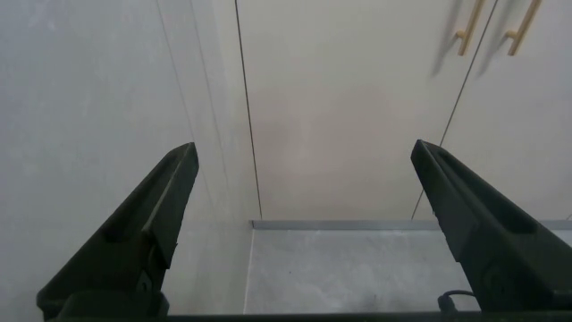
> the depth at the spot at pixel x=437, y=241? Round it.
84 centimeters.
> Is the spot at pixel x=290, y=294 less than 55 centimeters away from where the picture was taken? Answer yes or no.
No.
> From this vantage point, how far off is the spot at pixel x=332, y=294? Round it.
73 centimeters.
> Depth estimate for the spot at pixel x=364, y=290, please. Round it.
74 centimeters.
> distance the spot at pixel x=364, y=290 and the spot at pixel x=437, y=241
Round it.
28 centimeters.
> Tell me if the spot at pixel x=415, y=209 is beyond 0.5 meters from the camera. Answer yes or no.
Yes.
